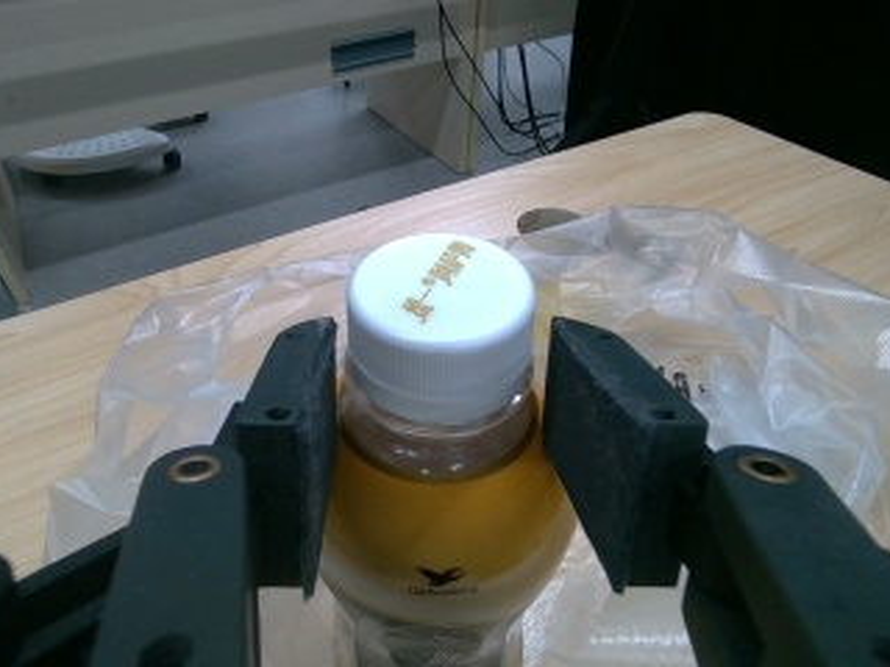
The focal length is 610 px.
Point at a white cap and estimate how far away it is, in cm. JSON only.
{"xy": [440, 290], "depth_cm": 8.1}
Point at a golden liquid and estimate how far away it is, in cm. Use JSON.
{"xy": [446, 548], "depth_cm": 8.8}
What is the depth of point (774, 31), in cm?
122.9
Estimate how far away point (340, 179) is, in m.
1.70
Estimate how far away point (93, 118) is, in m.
1.20
